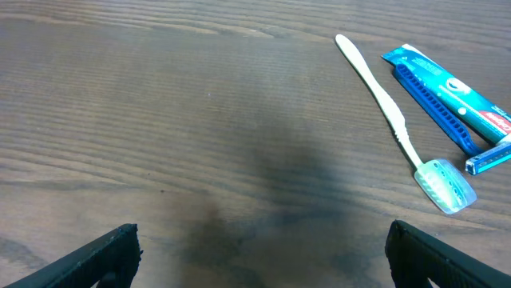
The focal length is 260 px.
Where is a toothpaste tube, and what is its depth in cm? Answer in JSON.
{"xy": [481, 114], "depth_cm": 20.2}
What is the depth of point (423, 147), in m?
0.21
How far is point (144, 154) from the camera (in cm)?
21.0
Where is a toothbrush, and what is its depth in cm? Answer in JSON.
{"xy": [445, 187], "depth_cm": 17.7}
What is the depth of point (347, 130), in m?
0.22
